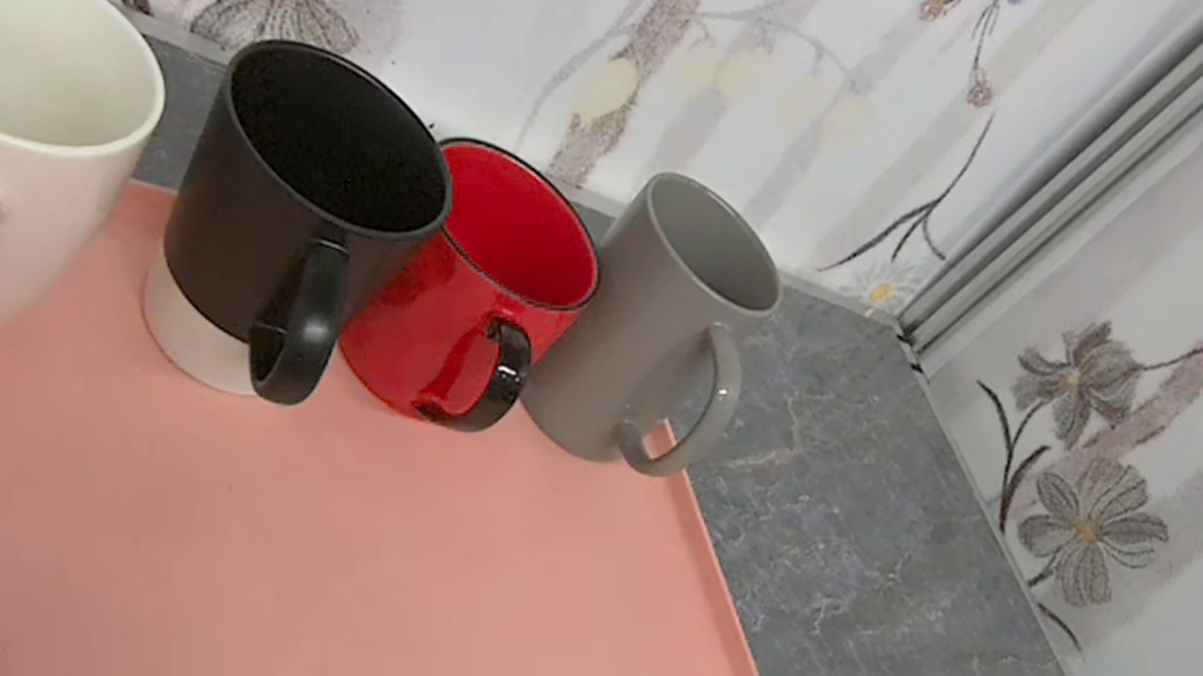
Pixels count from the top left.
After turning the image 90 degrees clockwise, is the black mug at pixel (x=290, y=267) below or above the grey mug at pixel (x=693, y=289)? Above
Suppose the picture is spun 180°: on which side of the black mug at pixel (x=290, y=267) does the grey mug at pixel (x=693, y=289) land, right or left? Left
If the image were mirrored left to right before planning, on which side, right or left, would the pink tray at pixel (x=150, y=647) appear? Right
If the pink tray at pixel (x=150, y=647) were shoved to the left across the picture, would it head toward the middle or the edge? The edge
